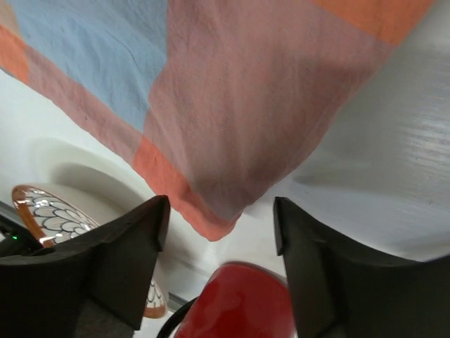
Q1. how far r the fingers from the pink-and-orange cloth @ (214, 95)
A1. Estimated at 58 millimeters.

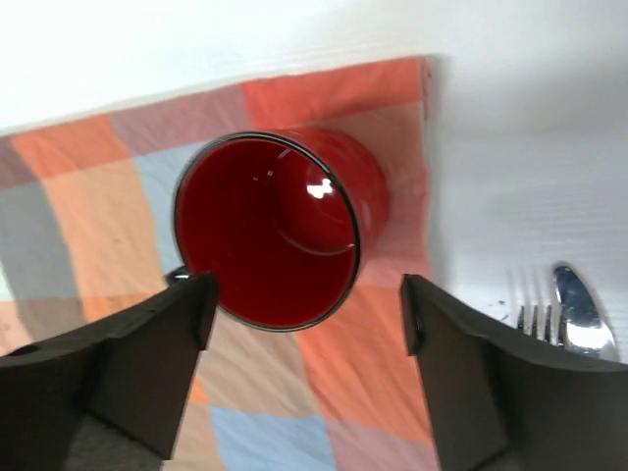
Q2. how far r the fingers from the cloth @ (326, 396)
A2. Estimated at 160 millimeters.

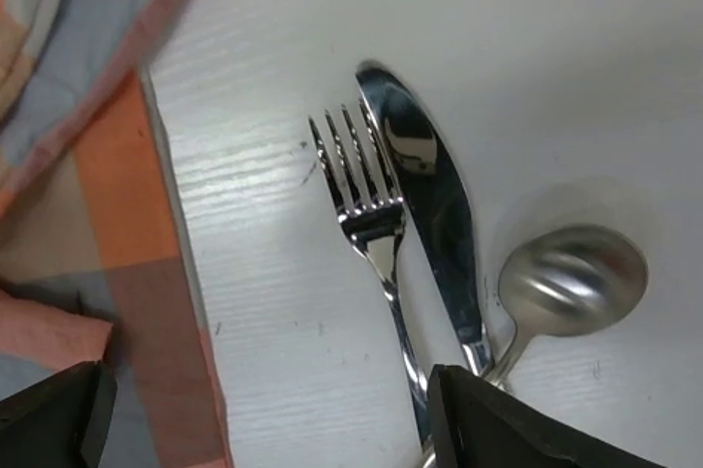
Q3. how far r the fingers from the spoon @ (572, 280)
A3. Estimated at 123 millimeters.

